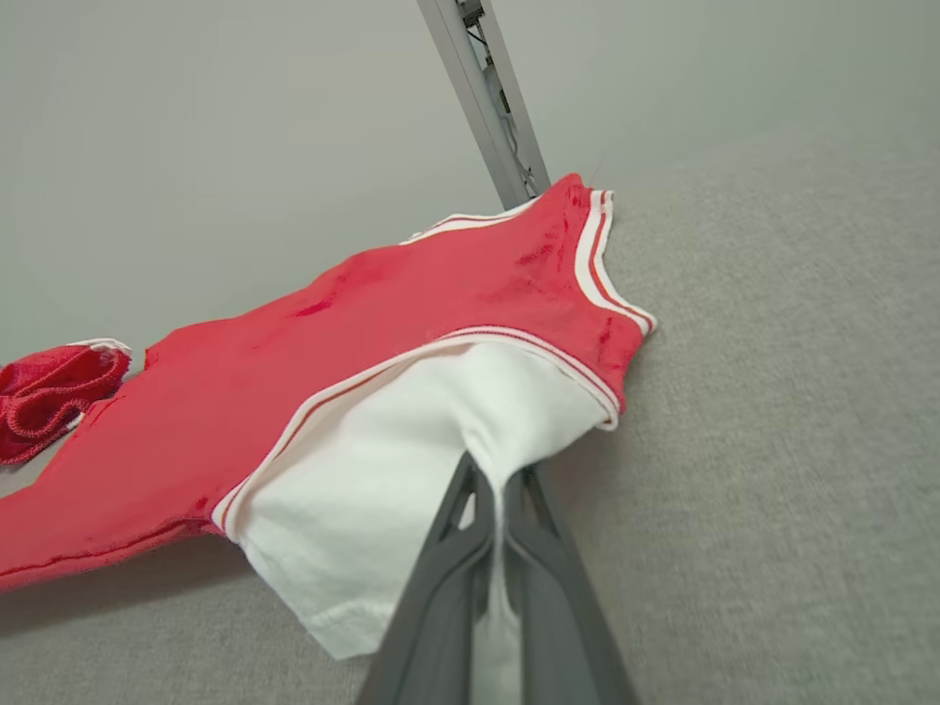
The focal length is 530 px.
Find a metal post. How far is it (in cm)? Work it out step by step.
Pixel: (483, 89)
Edges: (458, 96), (513, 73)
Size in the image = √((513 − 458)² + (96 − 73)²) = 60 px
True size ≈ 6.8 cm
Distance from the camera = focal length × true size / size in the image = 530 × 6.8 / 60 = 60.1 cm
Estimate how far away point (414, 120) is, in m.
0.628
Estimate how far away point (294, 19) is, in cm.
56.9
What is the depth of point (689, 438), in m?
0.184
